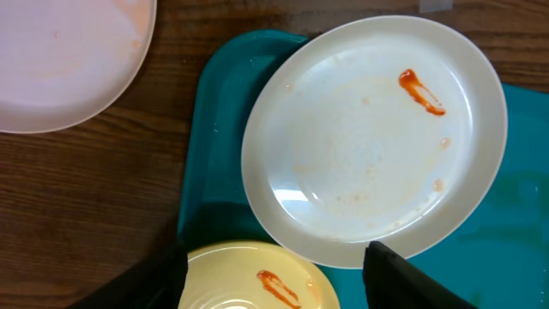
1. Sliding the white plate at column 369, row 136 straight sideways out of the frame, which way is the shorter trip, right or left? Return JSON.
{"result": "right"}
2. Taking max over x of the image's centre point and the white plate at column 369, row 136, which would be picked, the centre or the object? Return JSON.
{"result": "the object"}
